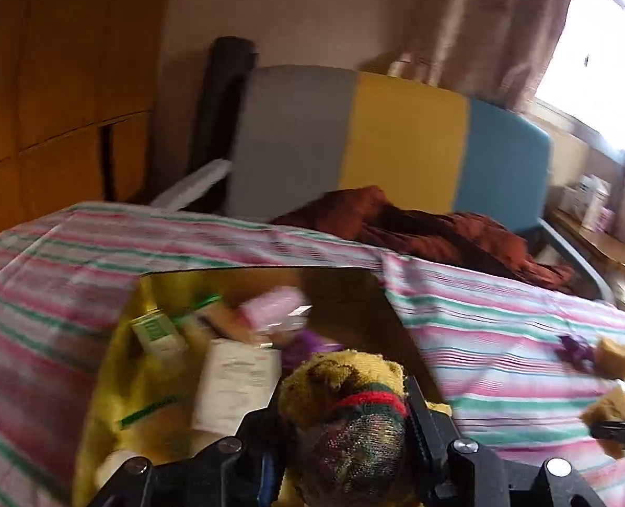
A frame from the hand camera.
the spot at pixel x=484, y=391 vs the spot at pixel x=244, y=384, which is further away
Tell me briefly.
Answer:
Looks like the spot at pixel x=484, y=391.
between the spot at pixel x=221, y=449 and the spot at pixel x=222, y=364 which is further from camera
Answer in a sentence.
Answer:
The spot at pixel x=222, y=364 sits farther back.
Is the spot at pixel x=125, y=221 nearer the camera than the spot at pixel x=358, y=170, or is it the reverse? Tell me briefly.
Answer:
The spot at pixel x=125, y=221.
So how far away from us is the spot at pixel x=226, y=200 in this picture? No need to be exact. Answer in a sentence.
Answer:
The depth is 1099 millimeters.
Compute the norm of the vector from the spot at pixel x=125, y=221 to the spot at pixel x=222, y=364. No need to be exact. Tell me briefly.
Answer:
approx 486 millimeters
how far the spot at pixel x=244, y=384 from the spot at pixel x=226, y=200
No need to be exact. Answer in a sentence.
Answer:
It's about 969 millimeters.
